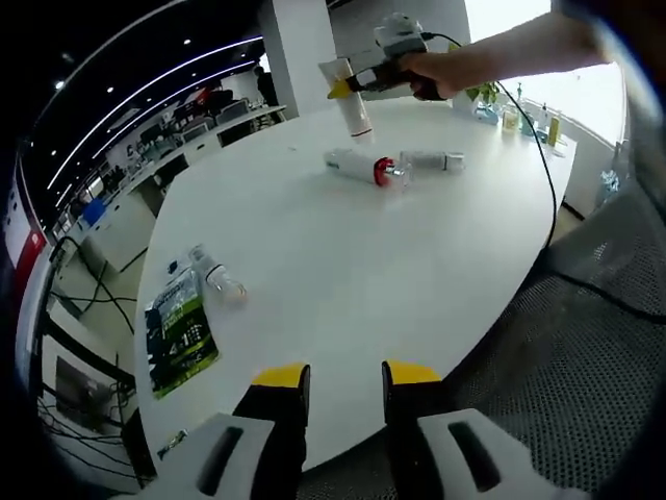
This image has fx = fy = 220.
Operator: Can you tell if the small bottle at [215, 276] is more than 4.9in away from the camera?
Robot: yes
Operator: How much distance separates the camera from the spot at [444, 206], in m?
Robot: 0.271m
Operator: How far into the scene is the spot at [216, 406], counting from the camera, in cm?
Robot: 14.0cm
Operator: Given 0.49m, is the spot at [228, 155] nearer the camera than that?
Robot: no
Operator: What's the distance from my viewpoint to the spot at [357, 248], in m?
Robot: 0.241m
